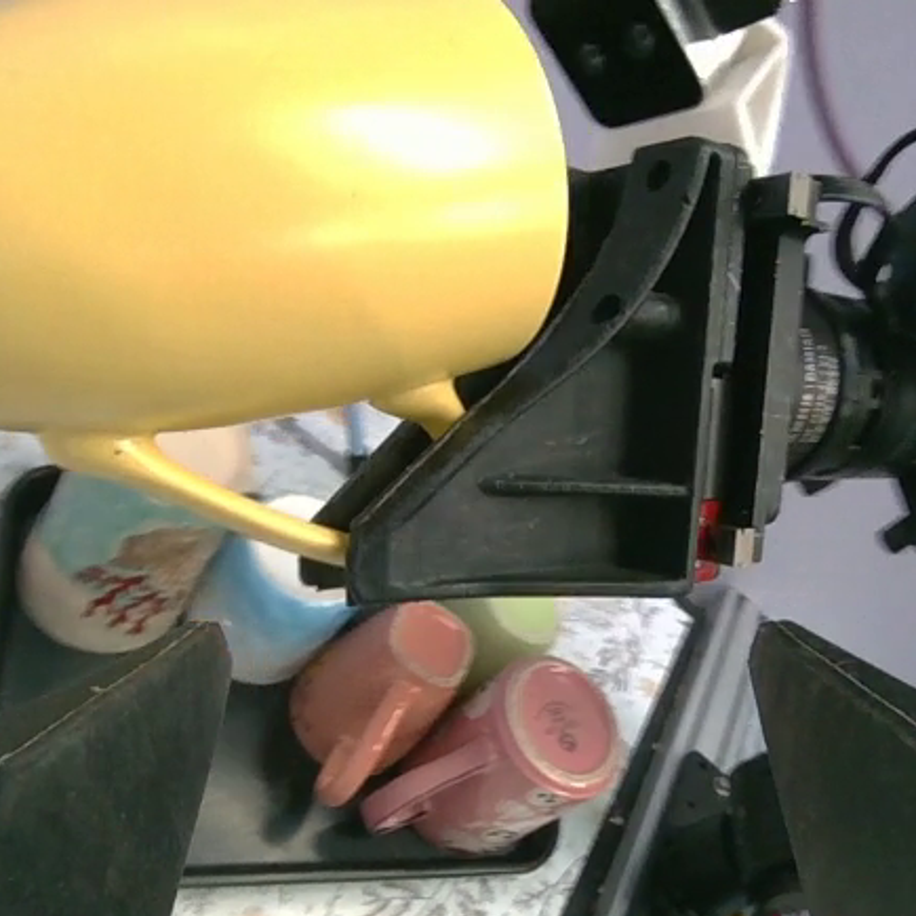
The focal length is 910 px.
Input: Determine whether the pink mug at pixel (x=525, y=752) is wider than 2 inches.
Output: Yes.
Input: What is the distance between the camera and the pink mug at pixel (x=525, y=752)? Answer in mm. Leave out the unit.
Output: 479
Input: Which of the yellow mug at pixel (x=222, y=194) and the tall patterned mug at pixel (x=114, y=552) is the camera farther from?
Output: tall patterned mug
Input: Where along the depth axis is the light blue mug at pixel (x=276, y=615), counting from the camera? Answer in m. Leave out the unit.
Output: 0.491
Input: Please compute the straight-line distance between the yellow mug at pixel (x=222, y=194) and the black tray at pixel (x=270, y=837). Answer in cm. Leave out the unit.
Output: 43.7
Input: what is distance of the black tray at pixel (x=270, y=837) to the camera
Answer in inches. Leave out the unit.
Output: 19.5
